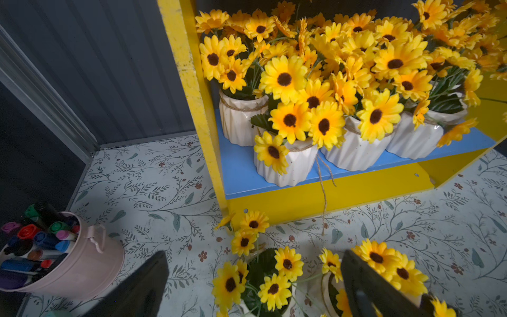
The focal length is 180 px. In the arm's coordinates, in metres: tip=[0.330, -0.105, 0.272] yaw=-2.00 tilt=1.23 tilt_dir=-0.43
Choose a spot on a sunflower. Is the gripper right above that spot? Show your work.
Sunflower: pixel (270, 149)
Going straight down, the gripper lands at: (252, 304)
Error right in the image ~ 0.014 m
Error up in the image ~ 0.076 m
Image right, in the arm's axes = (cos(yaw), sin(yaw)) = (cos(-2.00), sin(-2.00)) = (-0.416, -0.909)
Image up, in the arm's axes = (-sin(yaw), cos(yaw)) = (0.909, -0.416)
Move = error right * image right + error up * image up = 0.014 * (-0.416, -0.909) + 0.076 * (0.909, -0.416) = (0.063, -0.044) m
New position = tip + move = (0.330, -0.105) + (0.063, -0.044) = (0.393, -0.149) m
Length of the move = sqrt(0.063**2 + (-0.044)**2) = 0.077 m
Lined up (within 0.02 m)? 0.077 >= 0.02, so no
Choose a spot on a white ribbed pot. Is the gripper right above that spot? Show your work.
White ribbed pot: pixel (238, 110)
Going straight down, the gripper lands at: (252, 304)
Error right in the image ~ -0.021 m
Error up in the image ~ 0.198 m
Image right, in the arm's axes = (cos(yaw), sin(yaw)) = (cos(-2.00), sin(-2.00)) = (-0.416, -0.909)
Image up, in the arm's axes = (-sin(yaw), cos(yaw)) = (0.909, -0.416)
Move = error right * image right + error up * image up = -0.021 * (-0.416, -0.909) + 0.198 * (0.909, -0.416) = (0.189, -0.063) m
New position = tip + move = (0.330, -0.105) + (0.189, -0.063) = (0.519, -0.168) m
Length of the move = sqrt(0.189**2 + (-0.063)**2) = 0.199 m
Lined up (within 0.02 m)? 0.199 >= 0.02, so no
